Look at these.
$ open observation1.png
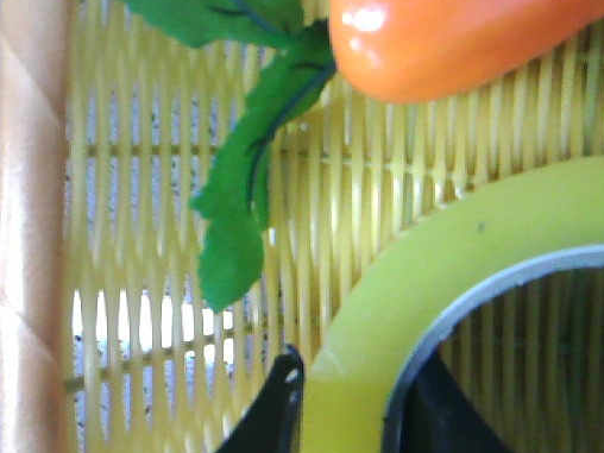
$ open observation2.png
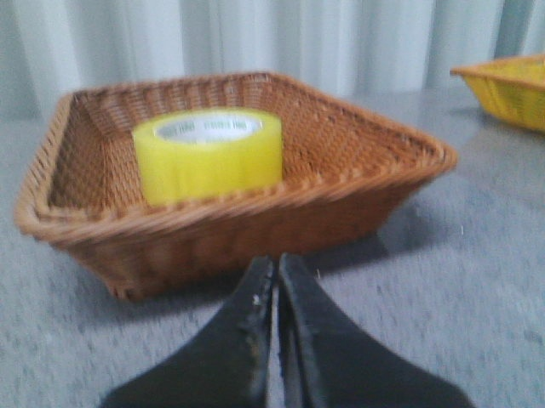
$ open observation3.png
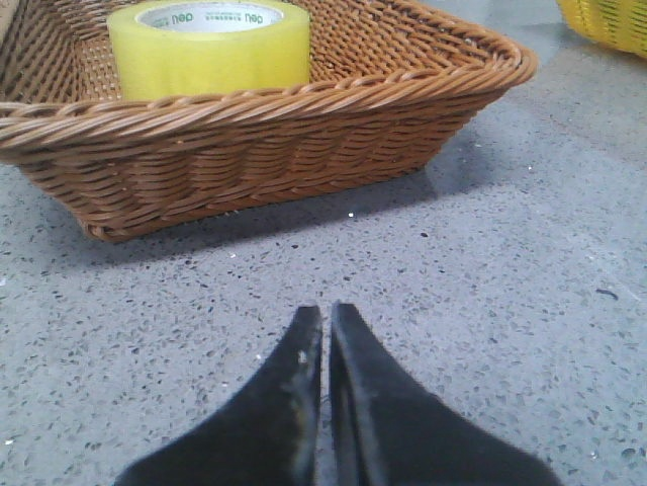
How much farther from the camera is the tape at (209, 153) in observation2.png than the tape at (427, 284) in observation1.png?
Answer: 16.8 cm
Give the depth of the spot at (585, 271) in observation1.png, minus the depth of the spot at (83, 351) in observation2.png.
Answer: -5.3 cm
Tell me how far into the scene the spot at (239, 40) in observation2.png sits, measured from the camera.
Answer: about 64.1 cm
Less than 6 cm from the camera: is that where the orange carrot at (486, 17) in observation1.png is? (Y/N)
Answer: N
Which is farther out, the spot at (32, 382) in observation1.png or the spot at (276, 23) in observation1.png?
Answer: the spot at (276, 23) in observation1.png
